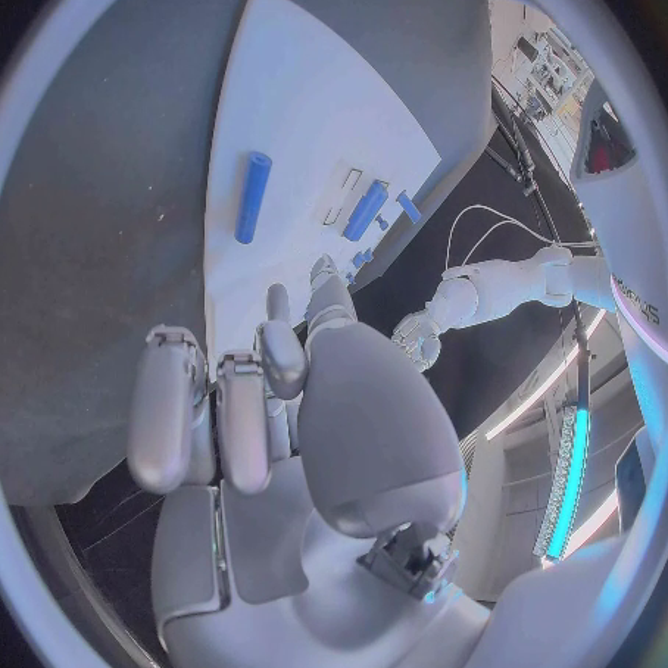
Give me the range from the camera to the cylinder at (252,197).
Roughly 10.2 centimeters.

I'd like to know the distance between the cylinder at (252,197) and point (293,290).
That's roughly 18.3 centimeters.

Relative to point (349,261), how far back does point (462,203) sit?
22.2 centimeters.

